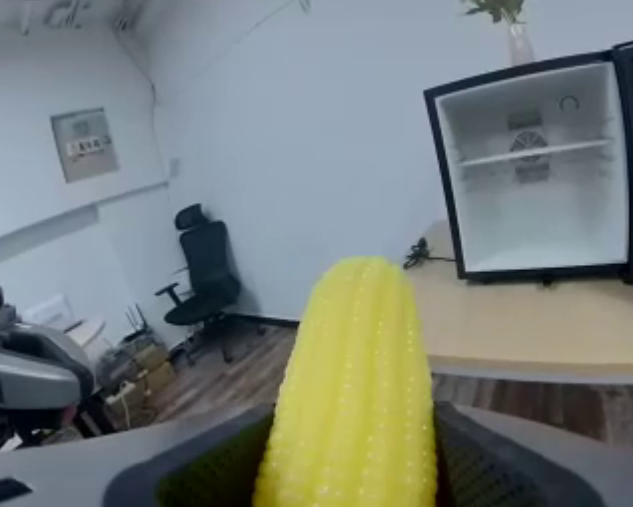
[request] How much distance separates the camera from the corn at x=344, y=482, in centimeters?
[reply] Looks like 7.3cm.
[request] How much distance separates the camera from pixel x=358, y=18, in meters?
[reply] It's about 1.271m away.
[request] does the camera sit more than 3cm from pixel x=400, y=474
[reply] Yes
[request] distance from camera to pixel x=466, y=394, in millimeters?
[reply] Depth: 1233mm.
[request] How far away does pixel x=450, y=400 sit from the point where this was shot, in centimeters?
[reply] The depth is 123.8cm.
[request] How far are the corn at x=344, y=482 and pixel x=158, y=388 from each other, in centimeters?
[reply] Just about 258.1cm.
